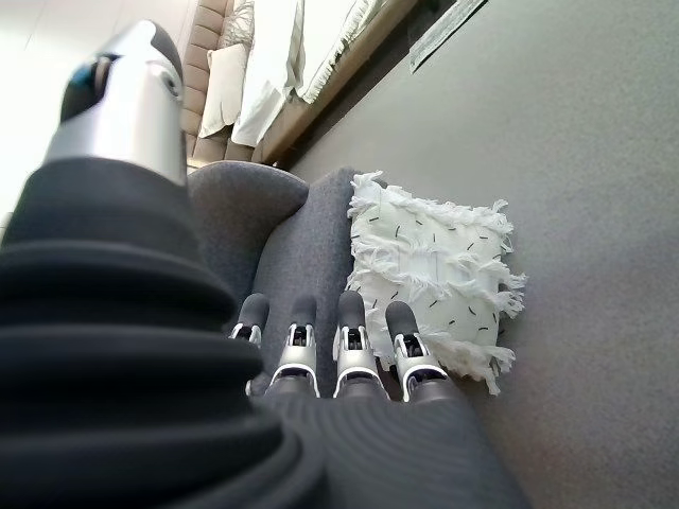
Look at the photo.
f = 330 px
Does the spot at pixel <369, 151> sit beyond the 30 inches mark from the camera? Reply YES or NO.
YES.
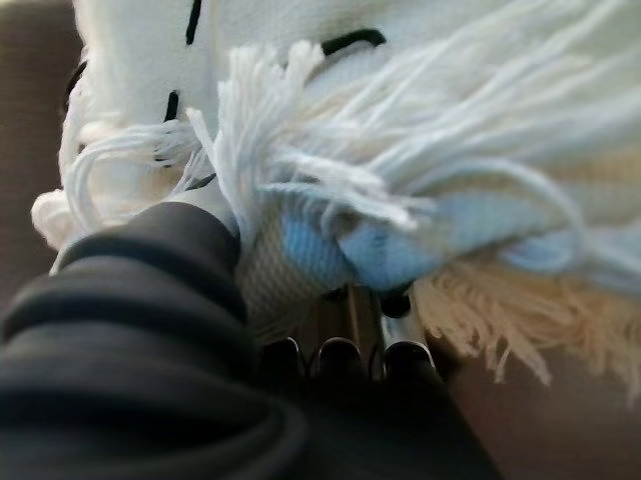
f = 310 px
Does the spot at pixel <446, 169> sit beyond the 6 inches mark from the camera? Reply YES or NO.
NO.
